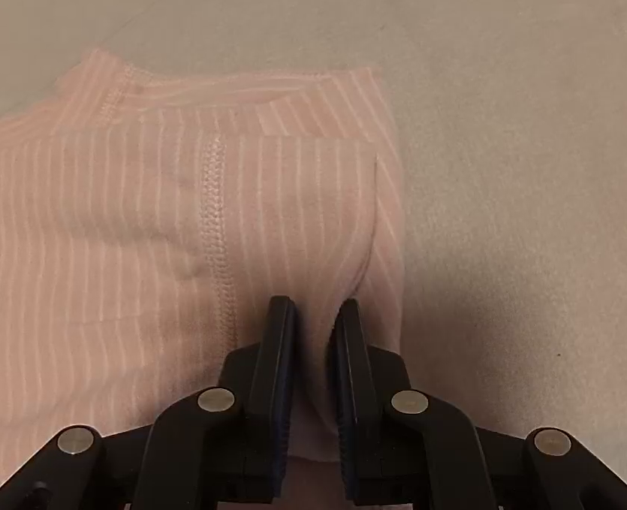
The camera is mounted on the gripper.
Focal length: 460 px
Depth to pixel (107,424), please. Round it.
9 cm.
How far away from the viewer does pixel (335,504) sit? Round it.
9 cm.
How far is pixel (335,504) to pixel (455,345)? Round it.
4 cm.
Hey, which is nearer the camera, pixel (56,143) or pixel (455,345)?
Pixel (455,345).
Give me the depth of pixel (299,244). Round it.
10 cm.
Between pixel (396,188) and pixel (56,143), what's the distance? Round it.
10 cm.
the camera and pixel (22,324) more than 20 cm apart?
No.
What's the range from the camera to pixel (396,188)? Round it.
11 cm.
